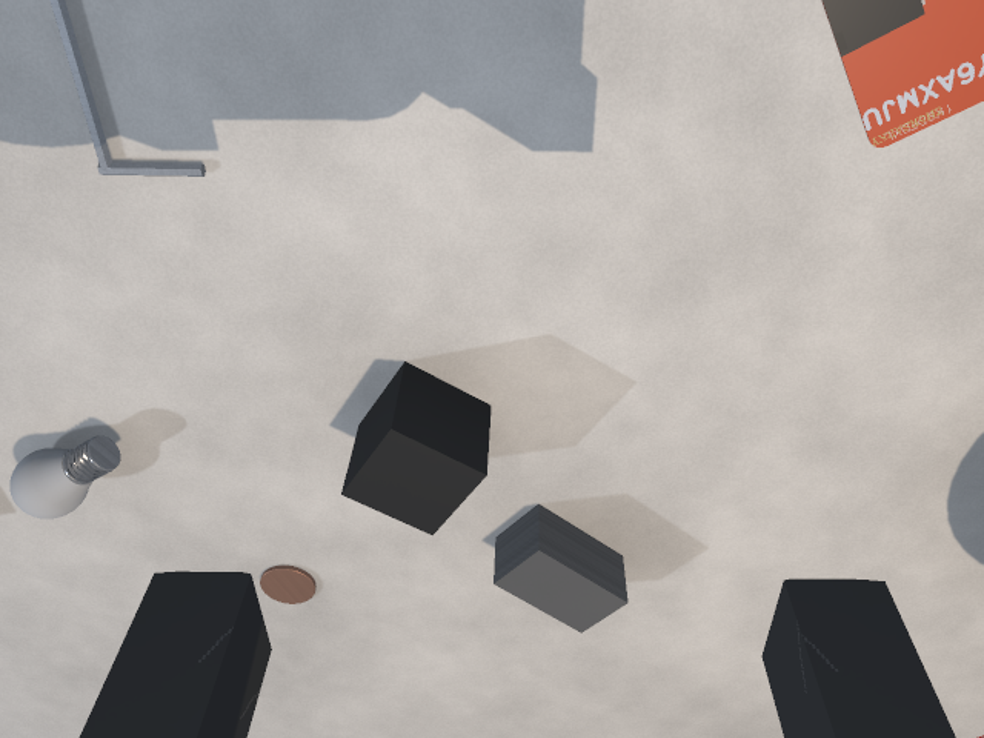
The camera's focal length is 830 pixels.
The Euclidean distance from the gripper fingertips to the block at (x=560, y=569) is 16.6 centimetres.
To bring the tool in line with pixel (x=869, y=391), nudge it right.
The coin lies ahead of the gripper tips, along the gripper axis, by 13.1 centimetres.
